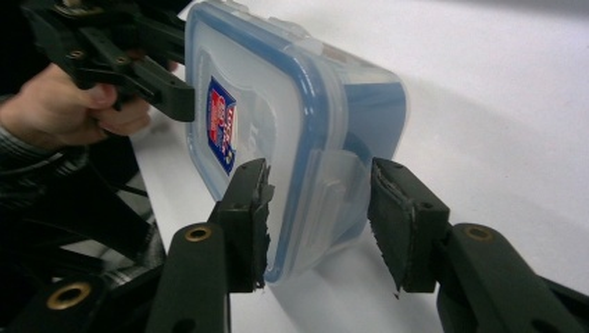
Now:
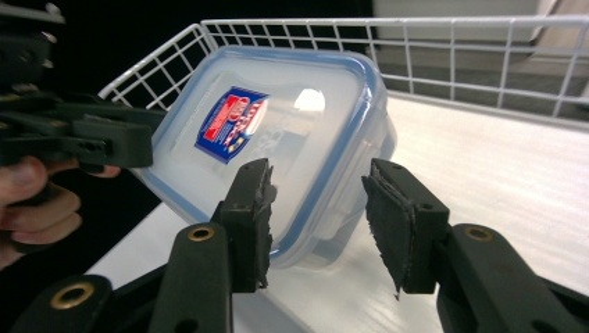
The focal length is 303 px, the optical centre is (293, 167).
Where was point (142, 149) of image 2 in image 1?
moved
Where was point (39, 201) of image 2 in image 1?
moved
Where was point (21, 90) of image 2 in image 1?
moved
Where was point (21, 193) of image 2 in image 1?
moved
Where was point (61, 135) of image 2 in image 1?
moved
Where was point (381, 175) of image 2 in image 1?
on the gripper
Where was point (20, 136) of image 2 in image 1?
moved
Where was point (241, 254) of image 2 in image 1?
on the gripper
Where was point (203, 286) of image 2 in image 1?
on the gripper
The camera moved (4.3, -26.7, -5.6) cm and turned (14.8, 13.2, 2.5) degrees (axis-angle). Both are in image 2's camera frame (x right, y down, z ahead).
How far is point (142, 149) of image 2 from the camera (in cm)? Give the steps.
Same point in image 1: it moved, so can't triangulate
Estimated depth ≈ 15.9 cm
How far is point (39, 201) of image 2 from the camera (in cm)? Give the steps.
Same point in image 1: it moved, so can't triangulate
Estimated depth ≈ 19.7 cm
